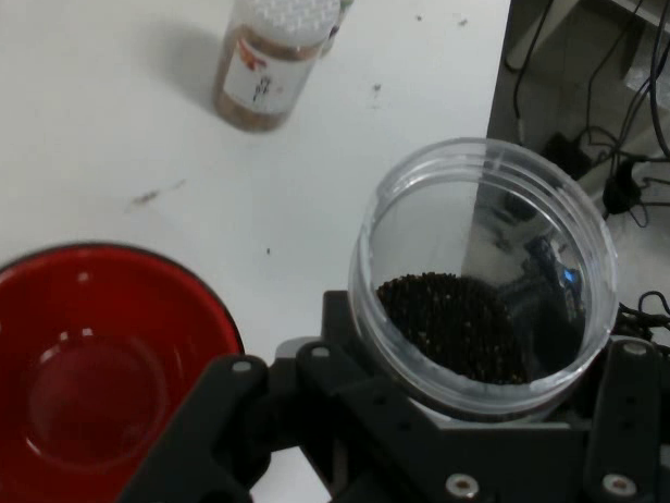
Input: How do pixel x=154, y=363 and pixel x=148, y=479 compare, which is closer to the camera?
Output: Pixel x=148, y=479
Input: Of pixel x=336, y=154 and pixel x=517, y=16, which is a longer way from the camera?
Output: Pixel x=517, y=16
Input: Could you tell me how far apart pixel x=429, y=93 and pixel x=21, y=424 really are (millimeters)?
Output: 398 mm
Input: Quick one: how much further out is pixel x=21, y=424 than pixel x=482, y=405 (millimeters)?
Output: 221 mm
